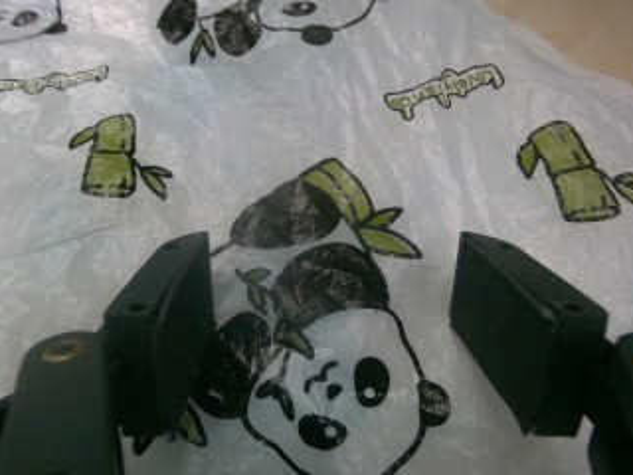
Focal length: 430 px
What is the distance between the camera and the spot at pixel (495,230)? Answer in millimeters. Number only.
144
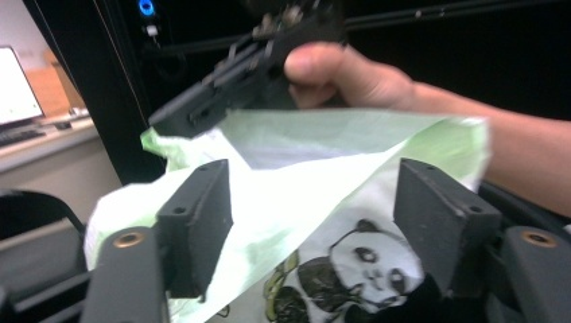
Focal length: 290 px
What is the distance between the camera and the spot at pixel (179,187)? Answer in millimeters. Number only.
84
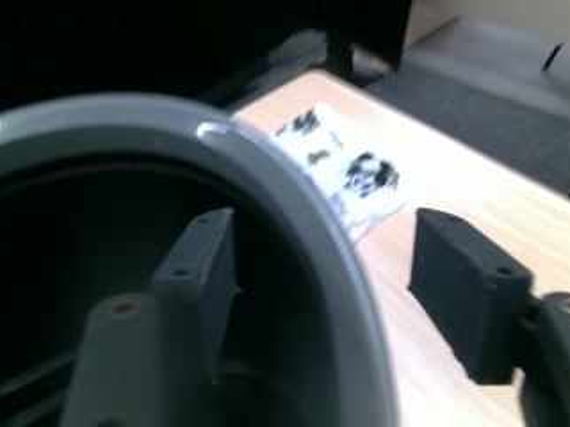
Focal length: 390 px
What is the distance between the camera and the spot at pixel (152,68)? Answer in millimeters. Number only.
1449
